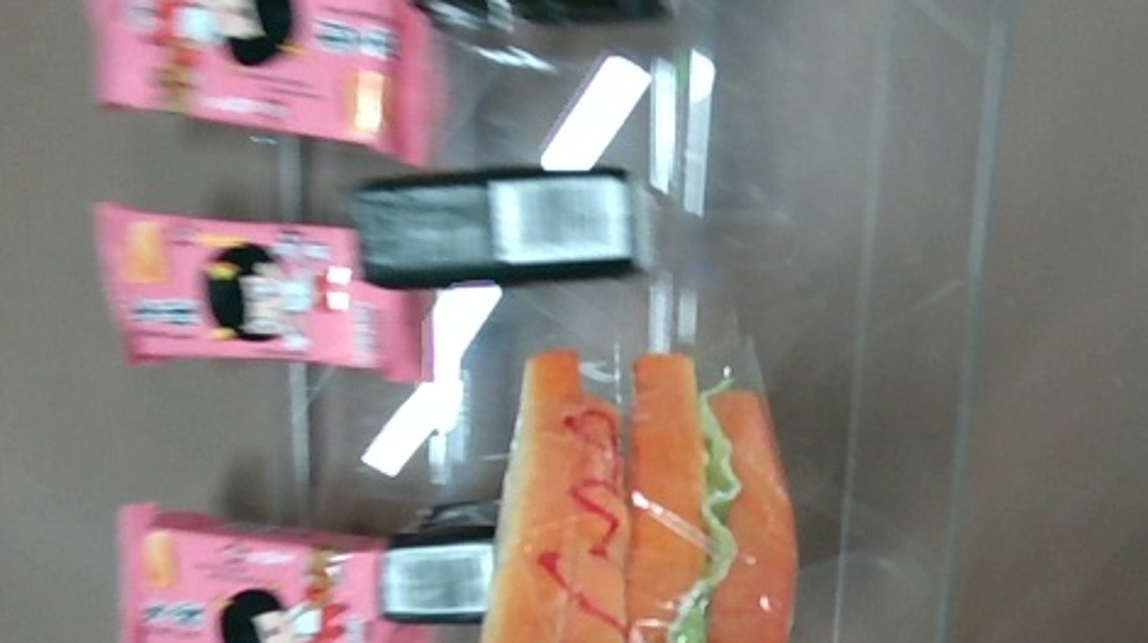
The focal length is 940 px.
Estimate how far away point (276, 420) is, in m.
0.399
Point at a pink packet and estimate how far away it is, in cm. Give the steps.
Pixel: (310, 57)
Opposite edges: (89, 16), (441, 84)
Span in pixels = sqrt((441 - 89)^2 + (84 - 16)^2) = 359 px
True span: about 11.5 cm
Depth = focal length * true span / span in pixels = 940 * 11.5 / 359 = 30.1 cm
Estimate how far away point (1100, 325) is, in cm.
38.2
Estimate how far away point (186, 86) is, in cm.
30.8
